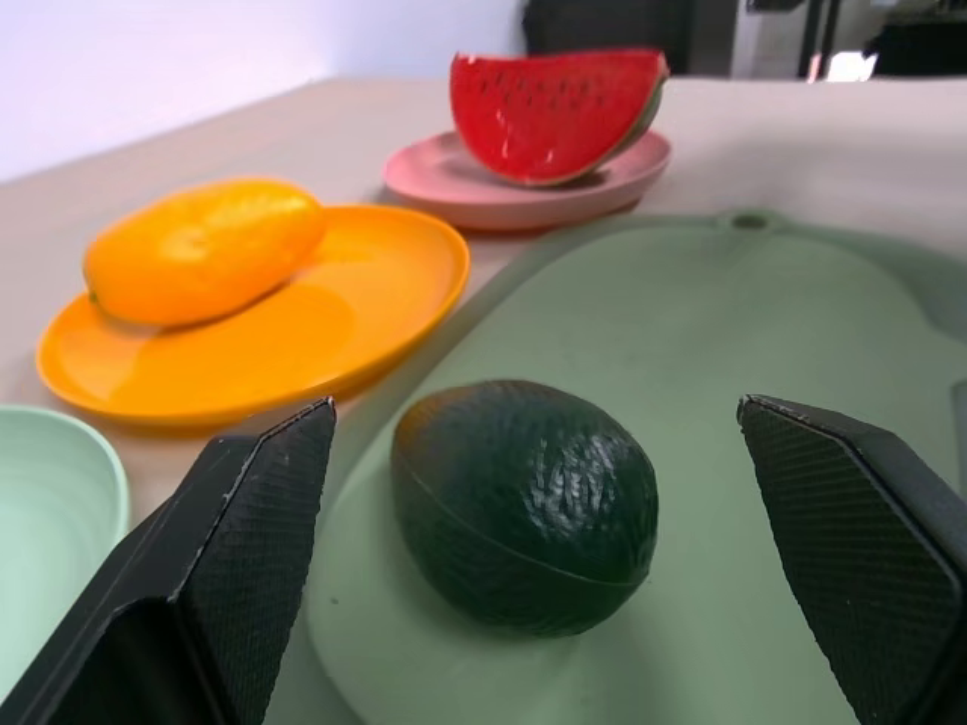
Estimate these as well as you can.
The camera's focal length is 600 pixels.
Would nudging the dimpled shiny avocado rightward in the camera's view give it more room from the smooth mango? yes
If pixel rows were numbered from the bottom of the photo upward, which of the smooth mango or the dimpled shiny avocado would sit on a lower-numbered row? the dimpled shiny avocado
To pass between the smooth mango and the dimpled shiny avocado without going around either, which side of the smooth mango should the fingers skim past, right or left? right
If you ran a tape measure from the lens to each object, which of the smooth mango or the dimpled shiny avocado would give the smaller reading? the dimpled shiny avocado
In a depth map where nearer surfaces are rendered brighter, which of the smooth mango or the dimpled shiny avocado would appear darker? the smooth mango
